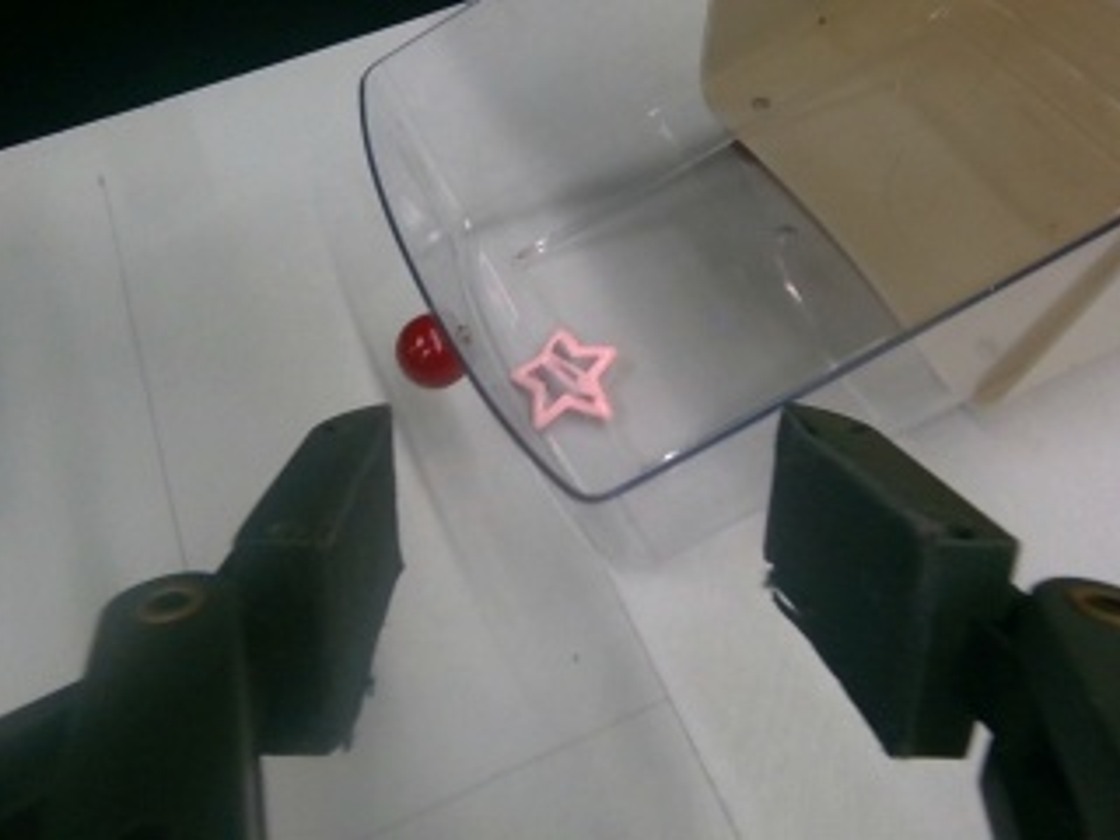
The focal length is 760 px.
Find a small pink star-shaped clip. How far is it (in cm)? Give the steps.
Position in the image: (565, 369)
Opposite edges: (520, 384), (603, 371)
Span in pixels = √((603 - 520)² + (384 - 371)²) = 84 px
Actual span ≈ 2.2 cm
Distance = focal length × actual span / span in pixels = 760 × 2.2 / 84 = 19.9 cm
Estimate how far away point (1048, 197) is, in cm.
19.4
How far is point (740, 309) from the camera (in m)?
0.208
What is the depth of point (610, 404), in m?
0.197
